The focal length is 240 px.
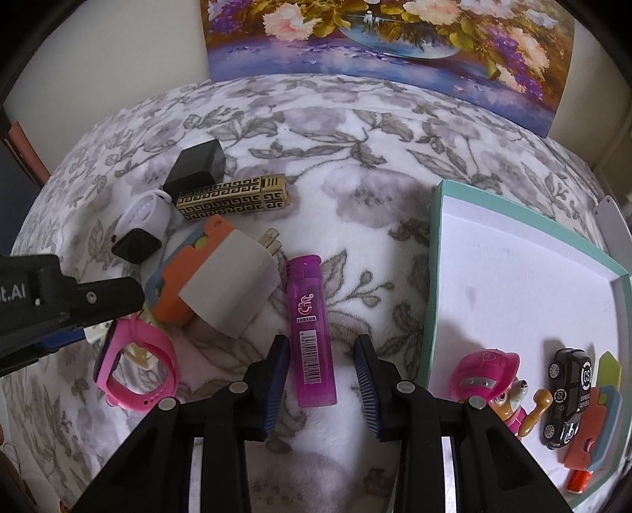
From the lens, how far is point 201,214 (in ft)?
0.499

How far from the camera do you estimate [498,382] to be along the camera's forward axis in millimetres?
73

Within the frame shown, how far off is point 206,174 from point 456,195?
0.165 metres

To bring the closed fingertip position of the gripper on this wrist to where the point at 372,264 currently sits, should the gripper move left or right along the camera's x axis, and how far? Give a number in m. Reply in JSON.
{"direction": "right", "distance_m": 0.029}

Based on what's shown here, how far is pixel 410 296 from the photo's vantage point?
129 mm

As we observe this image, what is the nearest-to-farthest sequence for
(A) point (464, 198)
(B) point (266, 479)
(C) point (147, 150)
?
(B) point (266, 479), (A) point (464, 198), (C) point (147, 150)

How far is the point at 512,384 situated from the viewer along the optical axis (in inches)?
2.96

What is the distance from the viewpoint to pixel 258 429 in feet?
0.202

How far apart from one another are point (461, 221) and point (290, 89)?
0.842 feet

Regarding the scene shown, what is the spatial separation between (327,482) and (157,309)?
5.05 inches

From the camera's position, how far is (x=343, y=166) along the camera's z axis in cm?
16.5

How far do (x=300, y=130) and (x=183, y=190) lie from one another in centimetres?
11.6

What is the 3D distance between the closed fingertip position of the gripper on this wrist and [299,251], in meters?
0.055

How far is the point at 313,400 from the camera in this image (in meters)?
0.105

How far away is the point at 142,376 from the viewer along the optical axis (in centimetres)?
11.4

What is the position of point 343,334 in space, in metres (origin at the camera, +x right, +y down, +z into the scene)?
(0.012, 0.029, 0.123)

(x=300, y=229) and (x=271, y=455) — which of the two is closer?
(x=271, y=455)

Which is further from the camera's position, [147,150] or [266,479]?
[147,150]

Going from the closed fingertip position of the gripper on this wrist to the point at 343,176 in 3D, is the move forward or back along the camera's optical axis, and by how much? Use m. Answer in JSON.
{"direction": "forward", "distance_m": 0.034}

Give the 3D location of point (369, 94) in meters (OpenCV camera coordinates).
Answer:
(0.058, -0.218, 0.225)

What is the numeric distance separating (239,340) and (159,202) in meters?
0.109

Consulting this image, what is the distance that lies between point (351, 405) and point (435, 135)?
238 mm

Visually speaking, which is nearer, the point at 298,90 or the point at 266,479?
the point at 266,479

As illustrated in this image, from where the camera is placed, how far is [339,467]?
0.095 m

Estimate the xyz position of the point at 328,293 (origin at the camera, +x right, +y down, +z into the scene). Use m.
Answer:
(0.004, 0.009, 0.132)

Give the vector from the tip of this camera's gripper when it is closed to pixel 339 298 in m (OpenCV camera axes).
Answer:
(0.009, -0.025, 0.002)

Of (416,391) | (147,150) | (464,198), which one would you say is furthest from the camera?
(147,150)
